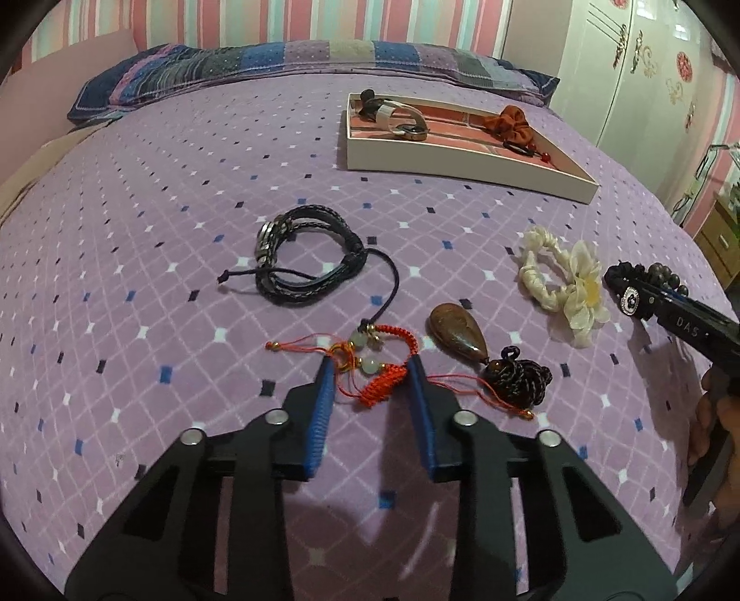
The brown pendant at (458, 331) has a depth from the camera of 5 inches.
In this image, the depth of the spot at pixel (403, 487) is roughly 4 inches.
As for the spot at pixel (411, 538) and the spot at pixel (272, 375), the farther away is the spot at pixel (272, 375).
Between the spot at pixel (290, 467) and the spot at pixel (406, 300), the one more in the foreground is the spot at pixel (290, 467).
